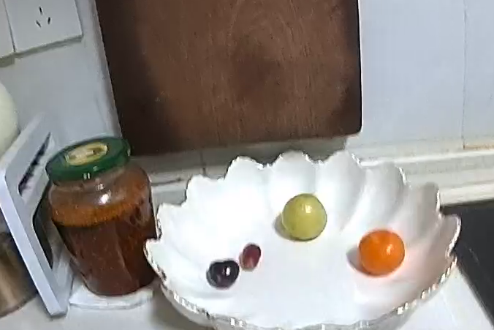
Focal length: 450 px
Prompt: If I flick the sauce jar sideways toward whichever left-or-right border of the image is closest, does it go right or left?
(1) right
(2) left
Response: 2

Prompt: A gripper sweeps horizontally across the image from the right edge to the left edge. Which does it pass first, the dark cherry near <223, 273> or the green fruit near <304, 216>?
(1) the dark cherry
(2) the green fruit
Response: 2

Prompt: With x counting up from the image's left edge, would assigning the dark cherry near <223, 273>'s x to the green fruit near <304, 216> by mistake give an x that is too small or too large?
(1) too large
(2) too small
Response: 2

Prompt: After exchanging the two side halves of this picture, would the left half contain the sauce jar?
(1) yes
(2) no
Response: 2

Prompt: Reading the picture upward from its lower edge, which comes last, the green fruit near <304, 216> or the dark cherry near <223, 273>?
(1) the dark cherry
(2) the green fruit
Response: 2

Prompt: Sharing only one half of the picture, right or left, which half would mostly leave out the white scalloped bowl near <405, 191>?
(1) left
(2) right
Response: 1

